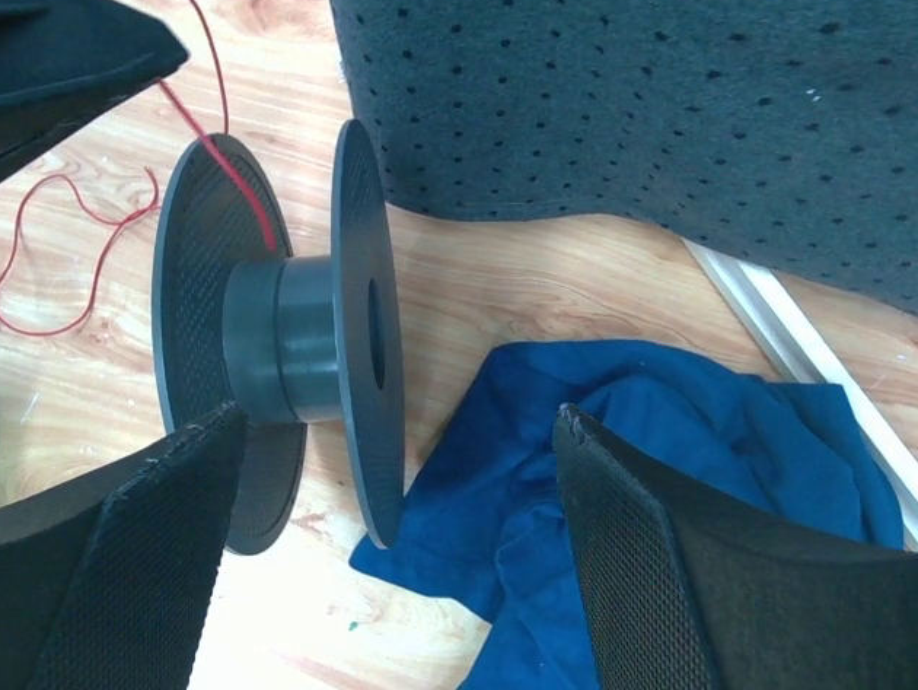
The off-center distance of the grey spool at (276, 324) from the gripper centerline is 5.4 centimetres to the left.
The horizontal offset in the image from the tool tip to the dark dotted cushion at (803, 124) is 13.8 centimetres to the right.
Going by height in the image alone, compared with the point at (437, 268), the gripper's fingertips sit lower.
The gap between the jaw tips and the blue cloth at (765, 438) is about 24.5 centimetres.
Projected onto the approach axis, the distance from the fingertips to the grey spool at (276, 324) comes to 8.7 centimetres.
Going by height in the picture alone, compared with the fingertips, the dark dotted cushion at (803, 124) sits higher.
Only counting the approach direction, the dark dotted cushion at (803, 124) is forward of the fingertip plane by 11.4 centimetres.
